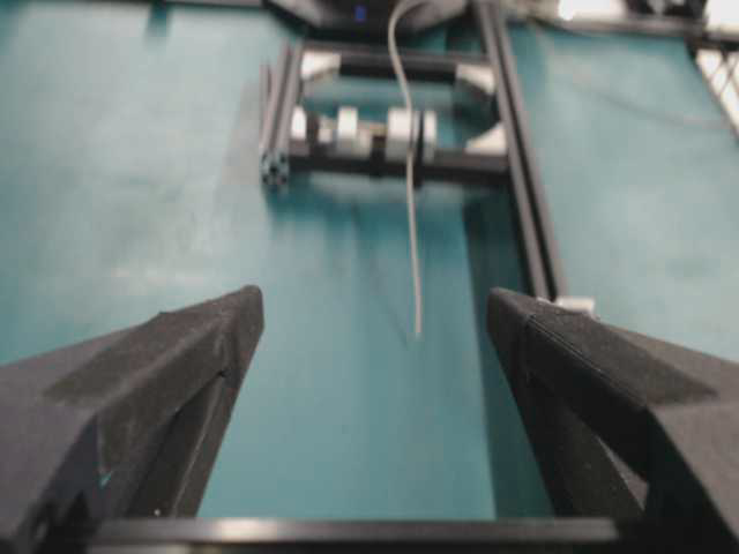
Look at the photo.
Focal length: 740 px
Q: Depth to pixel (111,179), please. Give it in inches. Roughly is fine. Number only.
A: 20
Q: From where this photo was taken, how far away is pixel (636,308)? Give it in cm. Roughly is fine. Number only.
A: 46
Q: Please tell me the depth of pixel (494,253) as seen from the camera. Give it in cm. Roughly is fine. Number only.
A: 48
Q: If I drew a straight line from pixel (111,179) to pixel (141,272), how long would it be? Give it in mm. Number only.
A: 95
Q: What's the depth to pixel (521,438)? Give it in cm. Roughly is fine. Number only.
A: 38
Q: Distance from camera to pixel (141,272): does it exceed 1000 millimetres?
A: no
